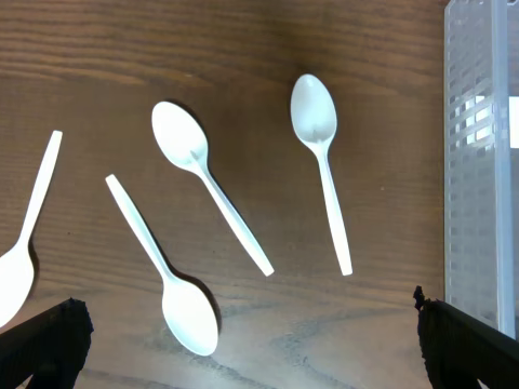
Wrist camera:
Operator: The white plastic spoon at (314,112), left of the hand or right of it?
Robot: Right.
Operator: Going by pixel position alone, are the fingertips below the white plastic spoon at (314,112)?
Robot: Yes.
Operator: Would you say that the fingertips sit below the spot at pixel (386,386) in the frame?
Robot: No.
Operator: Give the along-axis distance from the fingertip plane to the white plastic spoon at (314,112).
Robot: 8.8in.
